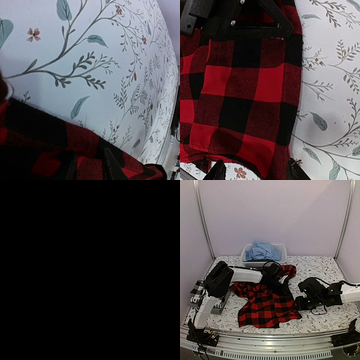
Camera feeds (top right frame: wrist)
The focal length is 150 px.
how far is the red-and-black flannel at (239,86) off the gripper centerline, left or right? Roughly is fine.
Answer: 17 millimeters to the left.
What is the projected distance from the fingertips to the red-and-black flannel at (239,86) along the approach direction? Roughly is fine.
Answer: 100 millimeters.
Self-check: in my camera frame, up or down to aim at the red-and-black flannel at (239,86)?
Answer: Up.
